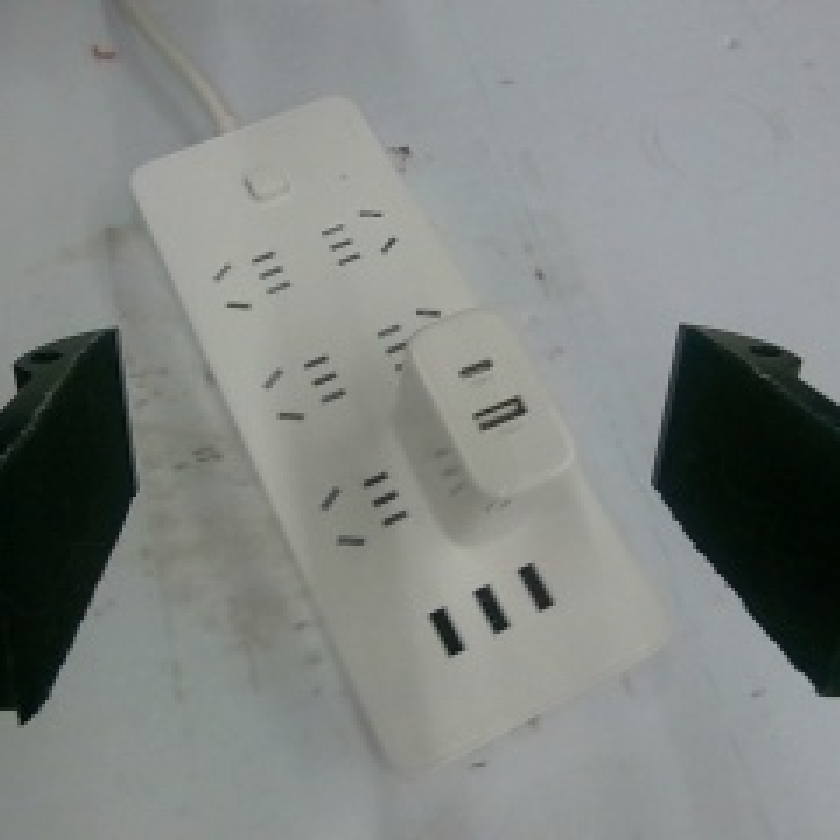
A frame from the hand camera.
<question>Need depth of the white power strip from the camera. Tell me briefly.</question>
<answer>Around 20.9 cm.</answer>
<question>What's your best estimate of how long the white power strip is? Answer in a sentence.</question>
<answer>My estimate is 21.2 cm.</answer>
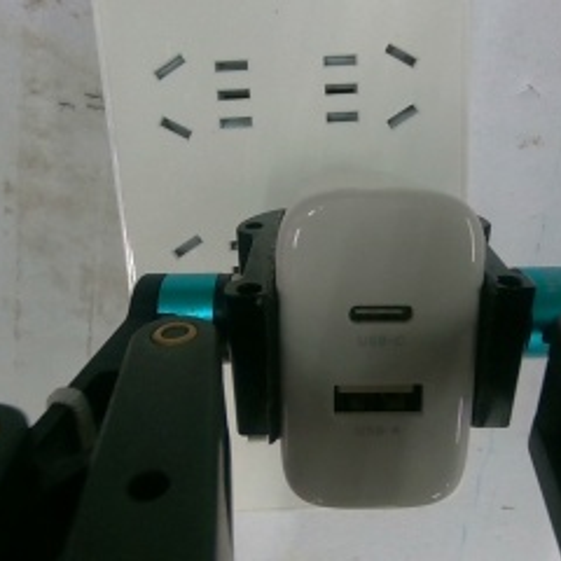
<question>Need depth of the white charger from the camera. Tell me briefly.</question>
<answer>Around 8.6 cm.</answer>
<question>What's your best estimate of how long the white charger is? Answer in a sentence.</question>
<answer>My estimate is 5.9 cm.</answer>
